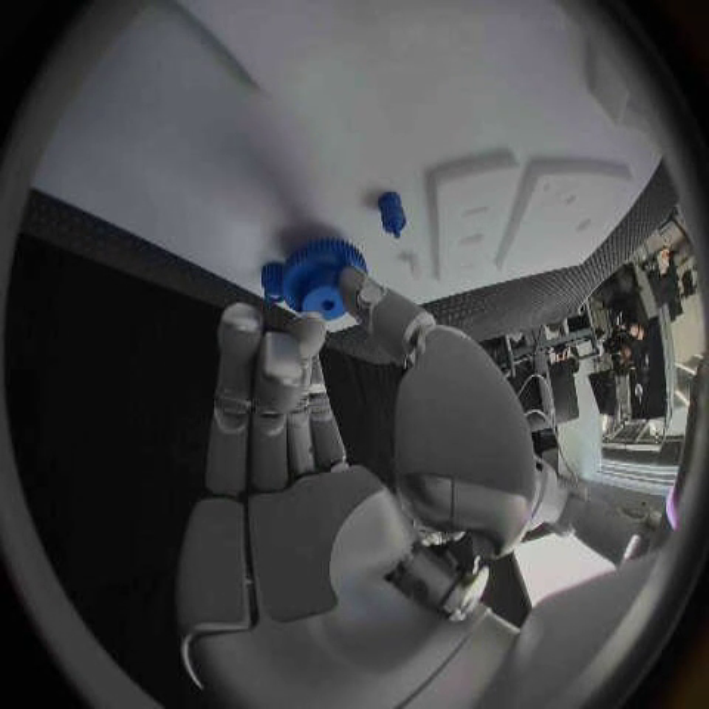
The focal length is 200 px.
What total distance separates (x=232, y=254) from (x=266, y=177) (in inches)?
2.48

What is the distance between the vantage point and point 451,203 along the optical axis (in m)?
0.10

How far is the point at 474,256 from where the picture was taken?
0.15 m

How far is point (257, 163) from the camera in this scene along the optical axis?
0.231 feet

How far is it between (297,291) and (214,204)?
0.07 metres

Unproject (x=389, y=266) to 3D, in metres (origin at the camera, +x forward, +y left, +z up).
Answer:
(0.167, -0.035, 0.062)

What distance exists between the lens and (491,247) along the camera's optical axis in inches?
5.38

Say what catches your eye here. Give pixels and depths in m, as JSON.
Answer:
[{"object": "small blue peg", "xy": [390, 211], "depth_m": 0.096}, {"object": "blue gear", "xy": [325, 275], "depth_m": 0.118}]

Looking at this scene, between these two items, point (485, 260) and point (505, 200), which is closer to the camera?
point (505, 200)

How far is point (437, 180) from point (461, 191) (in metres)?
0.02

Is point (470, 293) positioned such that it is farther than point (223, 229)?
Yes

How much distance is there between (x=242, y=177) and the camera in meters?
0.07

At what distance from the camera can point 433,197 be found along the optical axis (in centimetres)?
9.6

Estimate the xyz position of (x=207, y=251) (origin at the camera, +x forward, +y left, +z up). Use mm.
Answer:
(113, 100, 58)

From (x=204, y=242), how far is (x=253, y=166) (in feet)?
0.21

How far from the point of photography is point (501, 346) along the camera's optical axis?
1.14m

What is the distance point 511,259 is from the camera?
153 mm

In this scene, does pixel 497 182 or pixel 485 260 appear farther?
pixel 485 260
